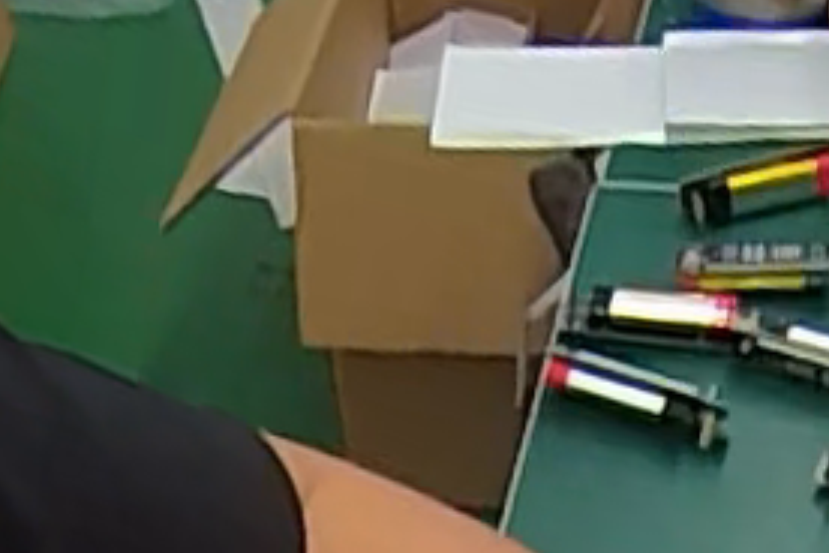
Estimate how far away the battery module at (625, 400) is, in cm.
62.0
